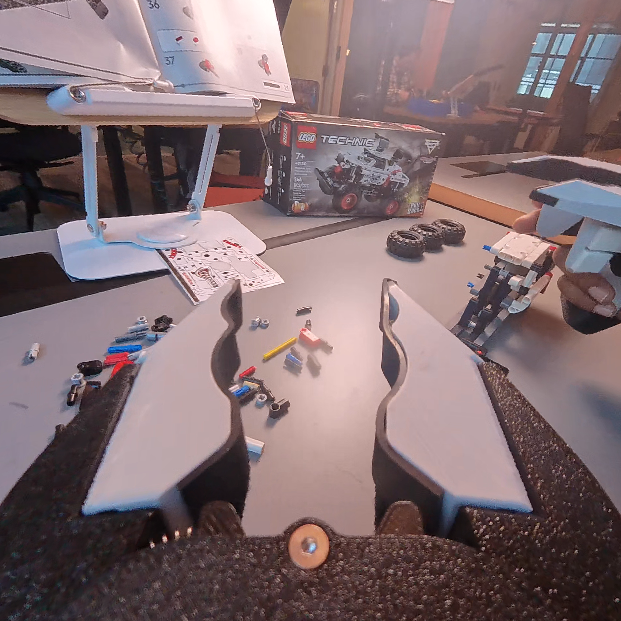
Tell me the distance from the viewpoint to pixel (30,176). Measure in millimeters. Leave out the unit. 1873
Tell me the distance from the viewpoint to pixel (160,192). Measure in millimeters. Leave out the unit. 1977
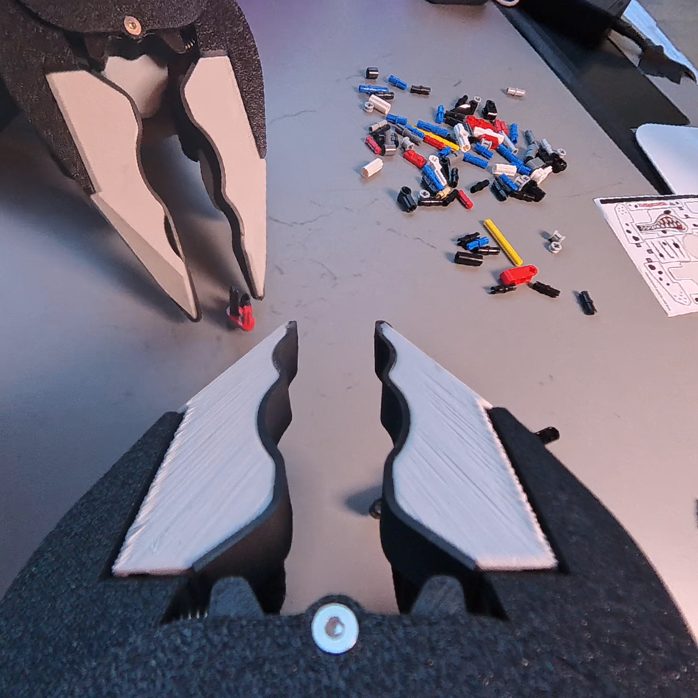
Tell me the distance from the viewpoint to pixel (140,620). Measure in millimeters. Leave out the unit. 53
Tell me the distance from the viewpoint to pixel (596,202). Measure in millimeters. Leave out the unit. 319
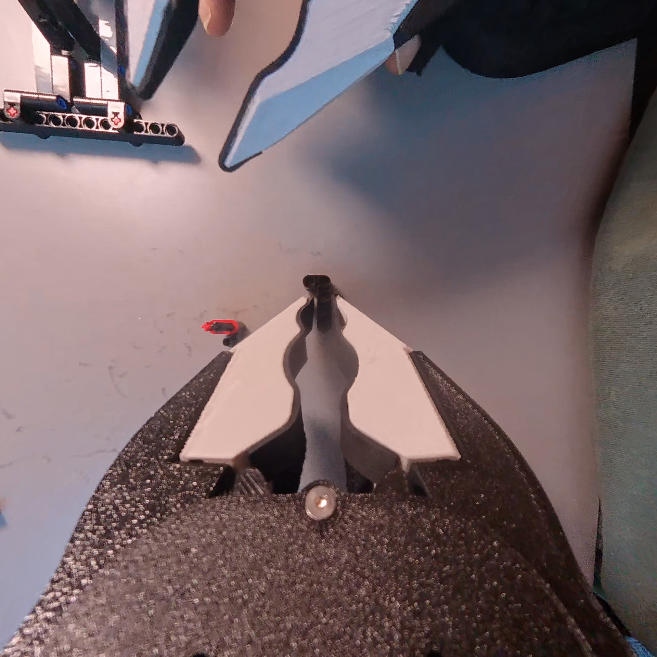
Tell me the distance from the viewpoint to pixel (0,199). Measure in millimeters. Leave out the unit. 148
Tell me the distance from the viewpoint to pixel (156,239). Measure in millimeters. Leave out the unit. 153
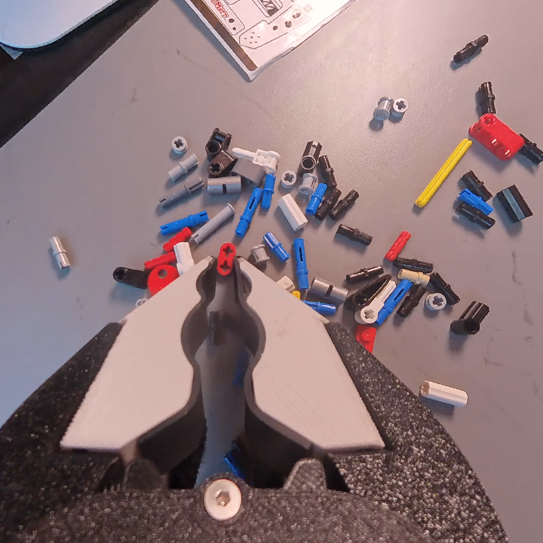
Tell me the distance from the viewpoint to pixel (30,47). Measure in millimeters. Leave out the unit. 165
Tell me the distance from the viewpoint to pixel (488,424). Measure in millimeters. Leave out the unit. 149
